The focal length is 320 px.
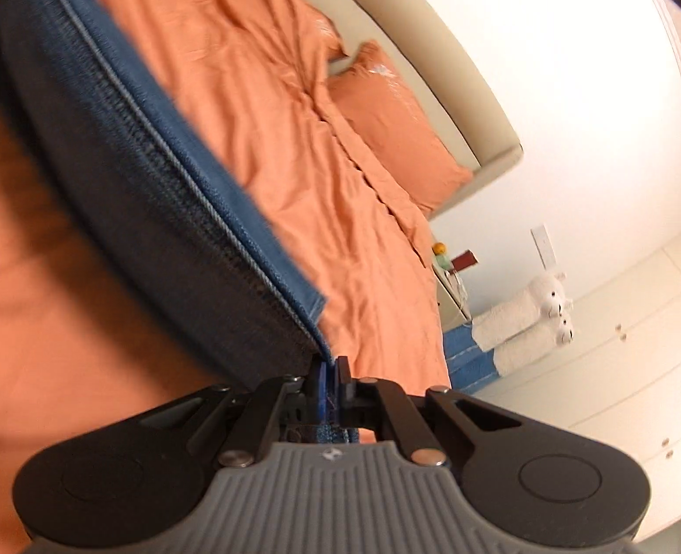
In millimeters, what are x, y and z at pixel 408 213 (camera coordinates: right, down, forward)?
(214, -199, 1002)

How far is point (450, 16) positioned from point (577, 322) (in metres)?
1.903

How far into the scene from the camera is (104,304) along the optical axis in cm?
19.6

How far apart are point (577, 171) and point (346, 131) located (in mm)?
1307

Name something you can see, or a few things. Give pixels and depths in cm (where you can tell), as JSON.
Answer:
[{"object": "pants", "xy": [132, 165]}, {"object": "nightstand", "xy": [450, 292], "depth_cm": 146.1}]

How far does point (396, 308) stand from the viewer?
0.616m

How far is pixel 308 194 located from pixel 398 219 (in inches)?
19.08

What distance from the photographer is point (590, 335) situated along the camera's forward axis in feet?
5.246

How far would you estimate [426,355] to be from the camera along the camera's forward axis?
61.5cm

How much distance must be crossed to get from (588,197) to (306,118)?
5.282 feet

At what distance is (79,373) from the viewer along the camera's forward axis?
0.158m

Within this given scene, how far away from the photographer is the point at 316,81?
0.832m

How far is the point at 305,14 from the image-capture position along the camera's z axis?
2.554 feet

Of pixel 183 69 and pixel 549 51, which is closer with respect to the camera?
pixel 183 69

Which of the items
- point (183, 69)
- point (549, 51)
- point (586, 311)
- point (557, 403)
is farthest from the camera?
point (586, 311)

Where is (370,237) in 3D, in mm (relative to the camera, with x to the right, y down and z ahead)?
(64, -83, 689)

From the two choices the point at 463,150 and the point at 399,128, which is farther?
the point at 463,150

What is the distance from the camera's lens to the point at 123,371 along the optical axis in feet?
0.614
